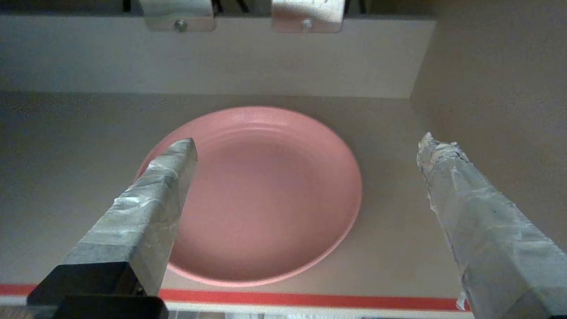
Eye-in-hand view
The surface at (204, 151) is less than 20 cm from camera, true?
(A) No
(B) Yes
(A)
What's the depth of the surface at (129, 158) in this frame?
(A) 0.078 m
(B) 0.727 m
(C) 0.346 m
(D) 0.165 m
(C)
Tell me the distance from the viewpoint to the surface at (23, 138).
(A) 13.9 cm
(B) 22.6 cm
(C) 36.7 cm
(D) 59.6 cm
(C)
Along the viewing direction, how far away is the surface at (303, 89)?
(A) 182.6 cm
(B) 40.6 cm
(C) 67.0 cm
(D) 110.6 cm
(B)
